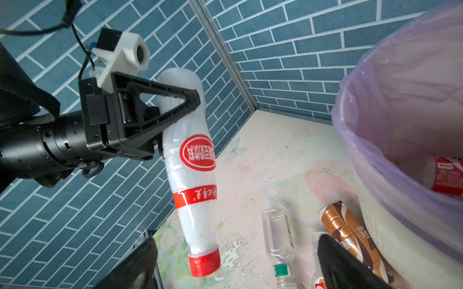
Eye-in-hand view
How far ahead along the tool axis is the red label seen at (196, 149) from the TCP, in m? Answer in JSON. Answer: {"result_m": 0.079}
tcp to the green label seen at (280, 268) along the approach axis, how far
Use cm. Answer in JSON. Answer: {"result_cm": 13.9}
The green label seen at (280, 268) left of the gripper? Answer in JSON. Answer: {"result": false}
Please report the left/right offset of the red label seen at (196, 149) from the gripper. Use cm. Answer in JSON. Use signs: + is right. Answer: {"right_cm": -3.5}
